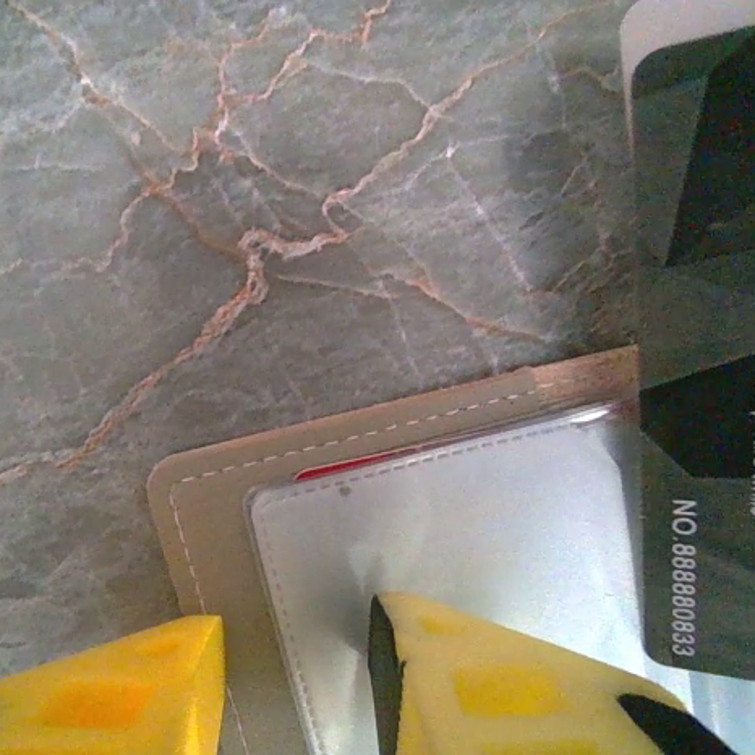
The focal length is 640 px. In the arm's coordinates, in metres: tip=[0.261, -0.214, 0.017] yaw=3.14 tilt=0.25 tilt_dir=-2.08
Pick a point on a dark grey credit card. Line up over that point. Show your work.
Dark grey credit card: at (723, 106)
Where the gripper would land: (293, 612)
Offset right in the image ≈ 0.048 m
Offset up in the image ≈ 0.068 m
Image right, in the arm's axes = (cos(yaw), sin(yaw)) = (cos(3.14), sin(3.14)) = (-1.000, 0.002)
Image up, in the arm's axes = (-sin(yaw), cos(yaw)) = (-0.002, -1.000)
Move = offset right × image right + offset up × image up = 0.048 × (-1.000, 0.002) + 0.068 × (-0.002, -1.000) = (-0.048, -0.068) m
New position = tip + move = (0.261, -0.214) + (-0.048, -0.068) = (0.213, -0.282) m
Length of the move = √((-0.048)² + (-0.068)²) = 0.083 m
Lined up before moving (within 0.02 m)? 0.083 ≥ 0.02, so no
